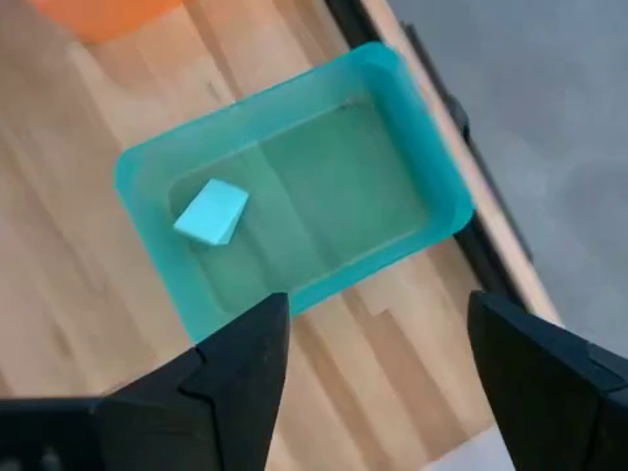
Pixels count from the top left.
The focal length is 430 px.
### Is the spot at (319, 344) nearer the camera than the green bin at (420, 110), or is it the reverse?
the green bin at (420, 110)

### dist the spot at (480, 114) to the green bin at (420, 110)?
approximately 108.0 centimetres

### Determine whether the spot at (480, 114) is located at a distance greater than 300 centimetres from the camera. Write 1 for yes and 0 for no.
0

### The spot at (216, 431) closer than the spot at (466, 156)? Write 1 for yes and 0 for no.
1

